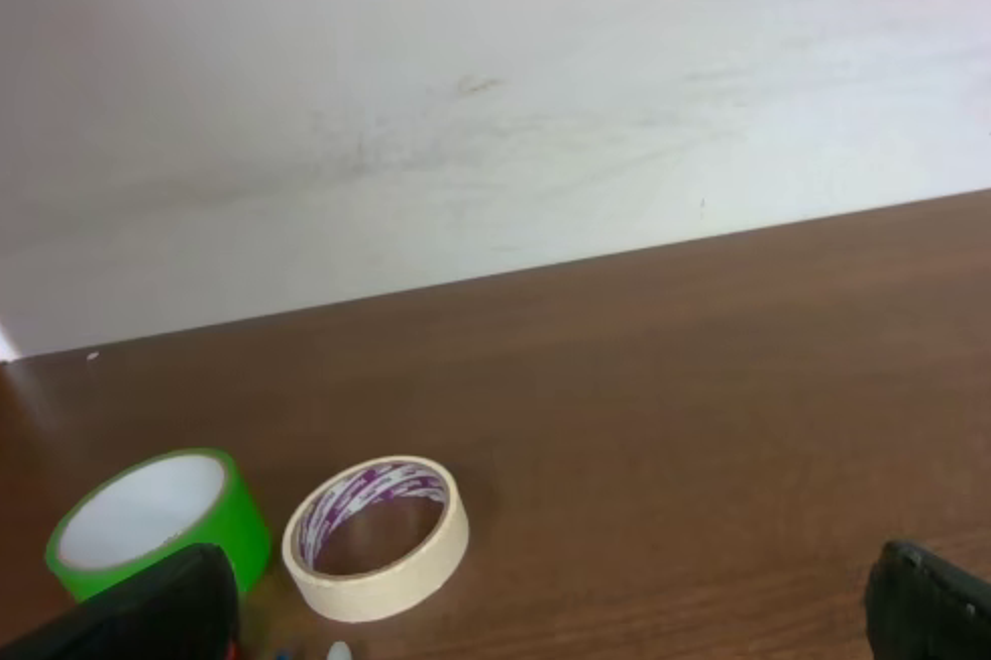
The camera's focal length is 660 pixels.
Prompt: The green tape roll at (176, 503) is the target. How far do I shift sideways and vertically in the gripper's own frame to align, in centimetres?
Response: left: 21.1 centimetres, down: 16.6 centimetres

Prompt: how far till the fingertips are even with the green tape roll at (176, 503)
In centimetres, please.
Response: 21.3 centimetres

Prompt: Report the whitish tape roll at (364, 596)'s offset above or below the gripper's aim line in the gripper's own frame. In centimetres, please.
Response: down: 16.2 centimetres

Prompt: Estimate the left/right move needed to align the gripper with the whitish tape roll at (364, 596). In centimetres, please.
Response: left: 8.8 centimetres

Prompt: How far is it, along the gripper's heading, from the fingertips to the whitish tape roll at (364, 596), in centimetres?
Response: 14.5 centimetres

